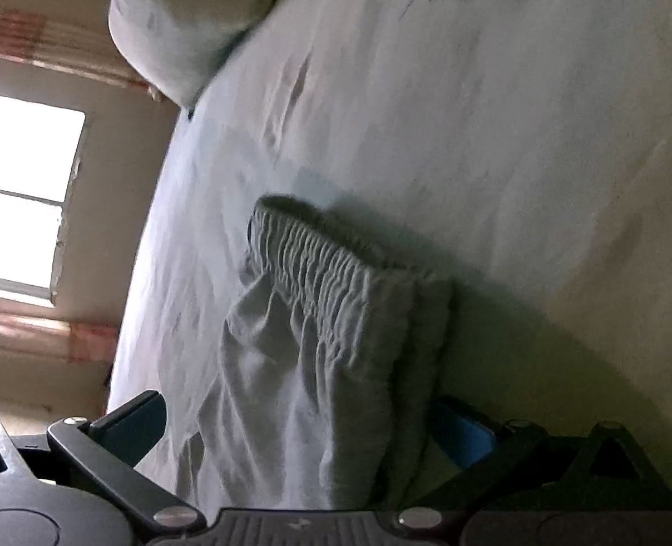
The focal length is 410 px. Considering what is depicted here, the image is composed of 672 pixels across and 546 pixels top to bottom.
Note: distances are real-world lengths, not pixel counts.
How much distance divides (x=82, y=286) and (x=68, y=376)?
74.7cm

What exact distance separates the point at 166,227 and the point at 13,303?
8.056ft

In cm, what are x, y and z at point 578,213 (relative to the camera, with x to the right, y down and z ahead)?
(8.6, -2.2, 12.7)

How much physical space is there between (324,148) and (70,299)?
2989 millimetres

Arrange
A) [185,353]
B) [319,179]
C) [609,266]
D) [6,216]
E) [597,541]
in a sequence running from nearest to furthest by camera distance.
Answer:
[597,541] → [609,266] → [319,179] → [185,353] → [6,216]

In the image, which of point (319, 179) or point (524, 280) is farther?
point (319, 179)

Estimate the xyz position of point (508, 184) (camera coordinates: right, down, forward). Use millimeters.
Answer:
(71, -37, 156)

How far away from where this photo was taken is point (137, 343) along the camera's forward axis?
3.225ft

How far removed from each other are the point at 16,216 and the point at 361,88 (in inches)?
118.64

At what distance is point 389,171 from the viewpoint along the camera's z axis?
227mm

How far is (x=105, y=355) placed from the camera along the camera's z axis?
266.6 centimetres

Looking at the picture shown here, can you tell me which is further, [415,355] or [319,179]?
[319,179]

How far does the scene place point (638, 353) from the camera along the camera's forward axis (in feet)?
0.320

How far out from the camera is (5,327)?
223.7cm

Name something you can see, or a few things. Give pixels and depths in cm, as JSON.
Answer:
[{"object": "gathered waistband", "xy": [320, 258], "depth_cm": 16.8}]

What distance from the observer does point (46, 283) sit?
8.318 ft

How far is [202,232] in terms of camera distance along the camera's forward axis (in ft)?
1.885

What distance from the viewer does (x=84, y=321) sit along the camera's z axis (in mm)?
2670
